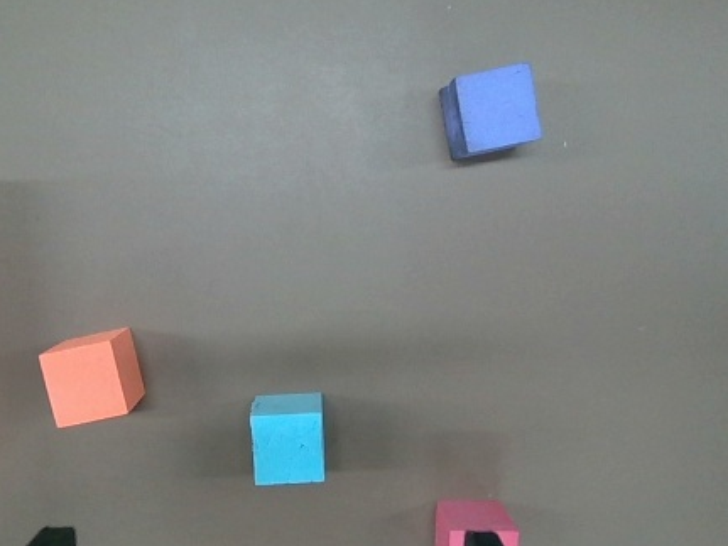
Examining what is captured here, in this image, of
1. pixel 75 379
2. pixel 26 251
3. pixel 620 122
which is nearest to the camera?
pixel 75 379

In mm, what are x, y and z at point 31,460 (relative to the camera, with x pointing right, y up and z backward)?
(-302, -170, -564)

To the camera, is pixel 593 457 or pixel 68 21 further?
pixel 593 457

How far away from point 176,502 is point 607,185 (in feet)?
1.565

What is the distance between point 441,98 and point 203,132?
0.667 feet

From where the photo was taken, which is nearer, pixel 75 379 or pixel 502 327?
pixel 75 379

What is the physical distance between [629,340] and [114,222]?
467mm

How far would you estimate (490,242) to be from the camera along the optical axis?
22.91 inches

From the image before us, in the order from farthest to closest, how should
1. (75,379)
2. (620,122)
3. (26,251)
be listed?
(620,122)
(26,251)
(75,379)

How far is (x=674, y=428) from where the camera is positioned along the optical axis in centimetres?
61.5

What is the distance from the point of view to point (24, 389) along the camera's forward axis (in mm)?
557

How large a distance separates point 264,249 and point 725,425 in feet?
1.480

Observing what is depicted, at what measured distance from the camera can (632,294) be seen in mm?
599

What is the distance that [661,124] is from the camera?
0.585 meters

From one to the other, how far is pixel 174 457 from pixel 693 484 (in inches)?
18.91

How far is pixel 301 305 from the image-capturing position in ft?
1.878

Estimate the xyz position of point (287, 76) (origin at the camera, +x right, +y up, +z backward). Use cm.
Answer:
(-6.5, 16.4, -55.2)

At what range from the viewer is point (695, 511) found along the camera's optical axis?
2.052 feet

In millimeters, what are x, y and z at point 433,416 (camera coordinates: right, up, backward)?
(61, -130, -594)

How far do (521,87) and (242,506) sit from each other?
0.429 metres

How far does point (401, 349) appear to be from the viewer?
58.5 centimetres

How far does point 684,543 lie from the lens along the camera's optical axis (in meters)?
0.628
